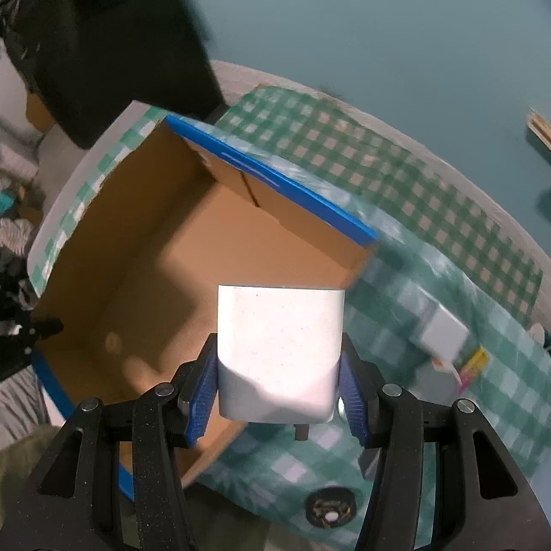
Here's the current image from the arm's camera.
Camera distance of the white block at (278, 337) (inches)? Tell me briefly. 3.8 in or so.
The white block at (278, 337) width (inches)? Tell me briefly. That'd be about 1.8 in.
